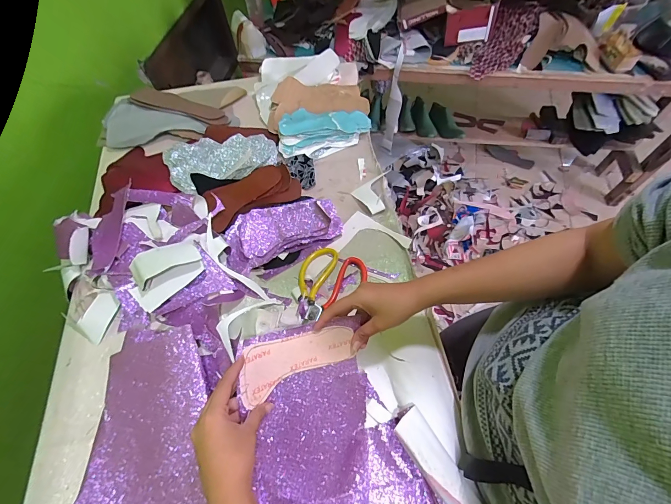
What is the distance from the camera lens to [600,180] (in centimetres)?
159.3

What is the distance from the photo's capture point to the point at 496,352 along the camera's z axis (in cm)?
39.9

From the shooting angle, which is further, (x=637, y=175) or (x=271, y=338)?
(x=637, y=175)

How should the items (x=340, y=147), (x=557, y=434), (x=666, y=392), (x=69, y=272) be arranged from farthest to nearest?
1. (x=340, y=147)
2. (x=69, y=272)
3. (x=557, y=434)
4. (x=666, y=392)

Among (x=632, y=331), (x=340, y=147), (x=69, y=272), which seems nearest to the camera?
(x=632, y=331)

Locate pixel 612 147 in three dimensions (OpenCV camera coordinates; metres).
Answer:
(1.154, -0.436, 1.393)

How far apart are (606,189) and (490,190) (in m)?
0.53

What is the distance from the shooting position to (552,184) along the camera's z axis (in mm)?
1616

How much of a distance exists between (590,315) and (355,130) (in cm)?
59.3

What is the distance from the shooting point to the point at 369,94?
1.61 metres

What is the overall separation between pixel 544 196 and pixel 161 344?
5.569 feet

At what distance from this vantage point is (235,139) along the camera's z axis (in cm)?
70.3

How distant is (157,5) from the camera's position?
130.3 cm

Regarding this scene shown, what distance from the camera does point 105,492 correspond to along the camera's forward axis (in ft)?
1.40

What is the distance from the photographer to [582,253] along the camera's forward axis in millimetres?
369

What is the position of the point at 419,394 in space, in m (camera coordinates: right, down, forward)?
(0.117, 0.198, 0.468)

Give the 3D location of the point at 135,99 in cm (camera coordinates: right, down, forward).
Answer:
(-47.6, -36.1, 79.5)

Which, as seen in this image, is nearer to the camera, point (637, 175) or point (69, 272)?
point (69, 272)

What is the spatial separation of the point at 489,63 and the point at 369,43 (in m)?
0.39

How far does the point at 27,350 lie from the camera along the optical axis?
948 mm

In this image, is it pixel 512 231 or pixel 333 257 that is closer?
pixel 333 257

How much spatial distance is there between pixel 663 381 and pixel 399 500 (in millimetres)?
362

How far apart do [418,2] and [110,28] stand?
3.643 ft
